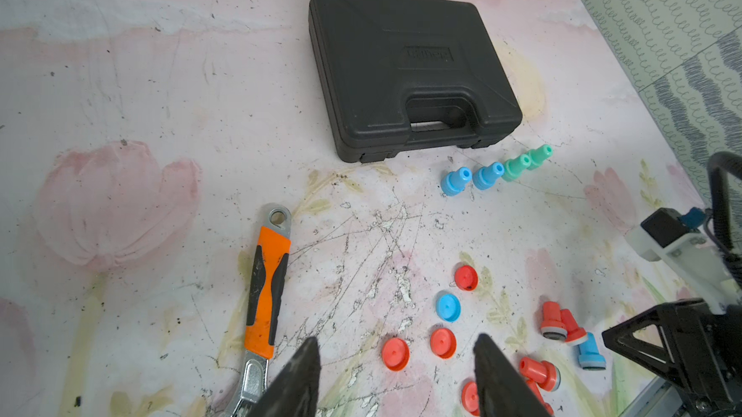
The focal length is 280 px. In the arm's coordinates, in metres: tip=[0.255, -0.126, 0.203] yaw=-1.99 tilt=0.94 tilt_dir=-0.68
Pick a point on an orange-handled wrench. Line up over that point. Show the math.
Orange-handled wrench: at (266, 292)
Going straight down, the gripper lands at: (331, 338)
Offset right in the image ~ -0.060 m
Offset up in the image ~ 0.034 m
Image right, in the arm's axes = (cos(yaw), sin(yaw)) = (cos(-1.99), sin(-1.99)) = (-0.407, -0.913)
Image up, in the arm's axes = (-sin(yaw), cos(yaw)) = (0.913, -0.407)
Move = offset right * image right + offset up * image up = -0.060 * (-0.407, -0.913) + 0.034 * (0.913, -0.407) = (0.055, 0.041) m
Goal = tip + move = (0.255, -0.126) + (0.055, 0.041) = (0.310, -0.085) m
Distance to move = sqrt(0.055**2 + 0.041**2) = 0.069 m
Lined up before moving (within 0.02 m)? 0.069 >= 0.02, so no
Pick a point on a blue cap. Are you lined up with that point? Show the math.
Blue cap: at (448, 306)
Going straight down, the gripper lands at: (331, 338)
Offset right in the image ~ 0.121 m
Offset up in the image ~ 0.026 m
Image right, in the arm's axes = (cos(yaw), sin(yaw)) = (cos(-1.99), sin(-1.99)) = (-0.407, -0.913)
Image up, in the arm's axes = (-sin(yaw), cos(yaw)) = (0.913, -0.407)
Move = offset right * image right + offset up * image up = 0.121 * (-0.407, -0.913) + 0.026 * (0.913, -0.407) = (-0.026, -0.121) m
Goal = tip + move = (0.255, -0.126) + (-0.026, -0.121) = (0.229, -0.247) m
Distance to move = sqrt((-0.026)**2 + (-0.121)**2) = 0.124 m
Lined up (within 0.02 m)? 0.124 >= 0.02, so no
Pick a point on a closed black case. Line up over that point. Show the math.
Closed black case: at (410, 69)
Going straight down, the gripper lands at: (331, 338)
Offset right in the image ~ 0.055 m
Offset up in the image ~ 0.251 m
Image right, in the arm's axes = (cos(yaw), sin(yaw)) = (cos(-1.99), sin(-1.99)) = (-0.407, -0.913)
Image up, in the arm's axes = (-sin(yaw), cos(yaw)) = (0.913, -0.407)
Move = offset right * image right + offset up * image up = 0.055 * (-0.407, -0.913) + 0.251 * (0.913, -0.407) = (0.207, -0.152) m
Goal = tip + move = (0.255, -0.126) + (0.207, -0.152) = (0.462, -0.278) m
Distance to move = sqrt(0.207**2 + (-0.152)**2) = 0.257 m
Lined up before moving (within 0.02 m)? 0.257 >= 0.02, so no
